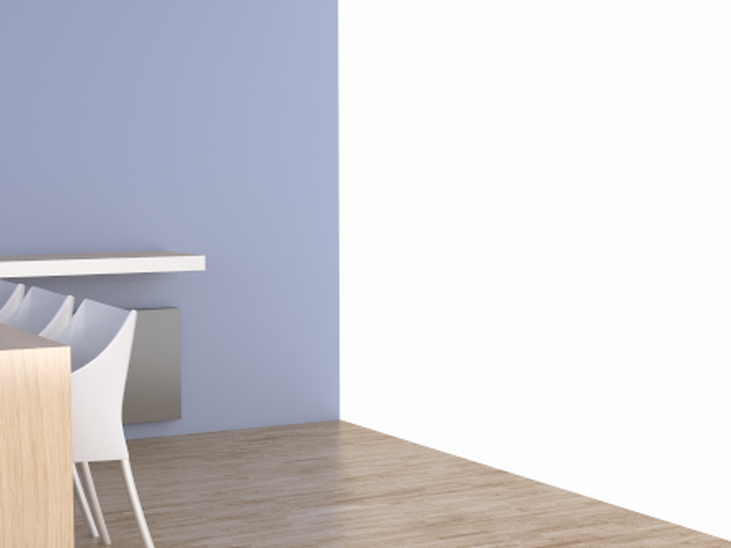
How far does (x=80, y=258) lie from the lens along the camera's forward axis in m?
5.90

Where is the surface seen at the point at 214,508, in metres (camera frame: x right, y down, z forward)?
(-0.54, 0.83, 5.12)

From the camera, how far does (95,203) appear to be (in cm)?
632

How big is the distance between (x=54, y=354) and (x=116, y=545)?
0.98 meters

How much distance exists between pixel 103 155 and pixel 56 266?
2.42 feet

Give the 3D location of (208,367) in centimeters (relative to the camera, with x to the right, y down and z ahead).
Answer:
(-72, 43, 663)

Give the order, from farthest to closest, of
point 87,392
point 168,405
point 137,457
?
1. point 168,405
2. point 137,457
3. point 87,392

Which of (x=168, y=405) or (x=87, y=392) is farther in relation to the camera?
(x=168, y=405)

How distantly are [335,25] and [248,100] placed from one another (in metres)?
0.58

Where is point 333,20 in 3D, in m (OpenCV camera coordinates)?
(-0.15, -1.20, 6.84)

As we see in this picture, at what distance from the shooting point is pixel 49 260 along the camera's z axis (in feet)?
19.0

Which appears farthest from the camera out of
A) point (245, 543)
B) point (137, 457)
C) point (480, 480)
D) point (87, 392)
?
point (137, 457)

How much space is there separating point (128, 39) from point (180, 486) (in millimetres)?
2065

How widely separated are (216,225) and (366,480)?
160 cm

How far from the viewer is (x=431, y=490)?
5403 millimetres

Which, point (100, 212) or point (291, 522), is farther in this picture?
point (100, 212)

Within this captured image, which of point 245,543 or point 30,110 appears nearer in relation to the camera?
point 245,543

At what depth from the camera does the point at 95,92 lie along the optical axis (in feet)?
20.6

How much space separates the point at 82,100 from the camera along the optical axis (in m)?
6.27

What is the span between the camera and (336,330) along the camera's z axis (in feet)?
22.8

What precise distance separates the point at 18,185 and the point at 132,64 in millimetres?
740

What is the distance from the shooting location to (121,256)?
6.01 m

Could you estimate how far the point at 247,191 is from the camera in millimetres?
6670
